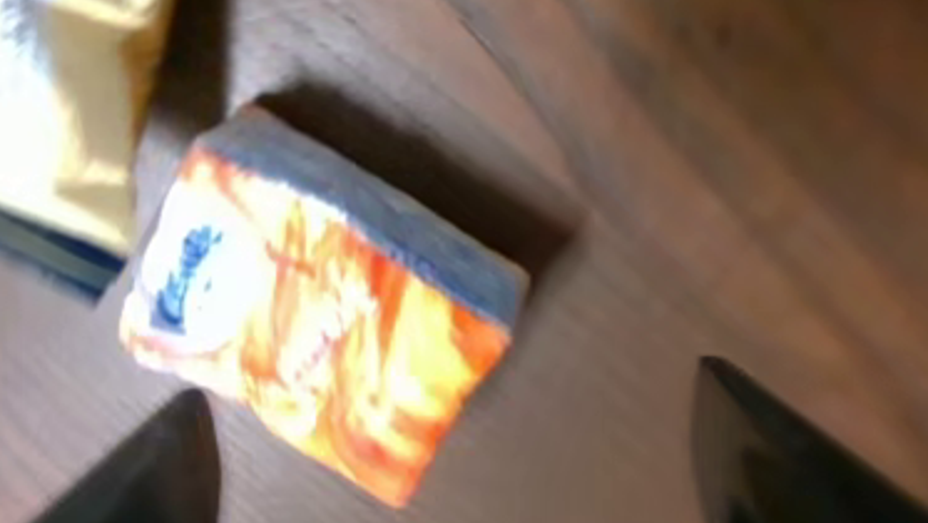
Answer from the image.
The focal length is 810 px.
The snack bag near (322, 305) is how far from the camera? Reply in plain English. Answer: The snack bag near (322, 305) is at a depth of 0.153 m.
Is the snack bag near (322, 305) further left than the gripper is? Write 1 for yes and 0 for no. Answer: 1
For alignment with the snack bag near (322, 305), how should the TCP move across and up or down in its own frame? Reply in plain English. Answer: To line the gripper up with the snack bag near (322, 305) in its own frame, it should move 0.020 m to the left and 0.021 m down.
